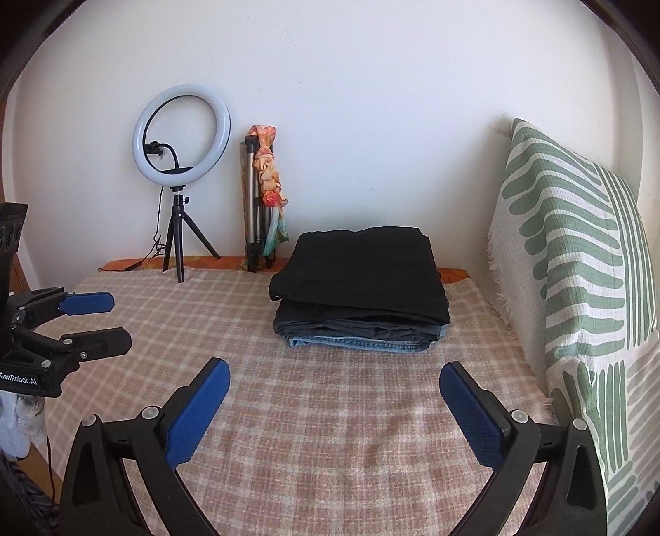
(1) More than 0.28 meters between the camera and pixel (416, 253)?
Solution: Yes.
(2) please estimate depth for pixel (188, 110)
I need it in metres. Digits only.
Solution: 0.417
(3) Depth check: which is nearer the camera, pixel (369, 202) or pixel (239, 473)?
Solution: pixel (239, 473)
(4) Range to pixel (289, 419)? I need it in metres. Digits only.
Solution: 0.266
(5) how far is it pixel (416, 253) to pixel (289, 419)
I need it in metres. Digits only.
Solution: 0.305
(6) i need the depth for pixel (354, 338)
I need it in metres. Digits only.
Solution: 0.356
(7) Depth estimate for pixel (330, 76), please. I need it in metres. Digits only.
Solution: 0.392
